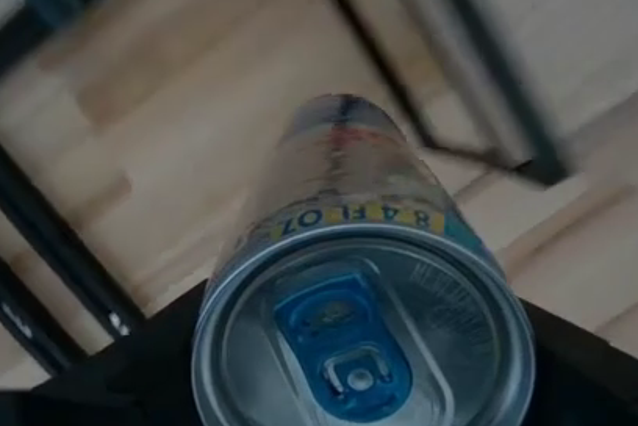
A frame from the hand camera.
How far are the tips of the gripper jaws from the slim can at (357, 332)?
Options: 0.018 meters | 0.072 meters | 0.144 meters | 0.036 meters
0.036 meters
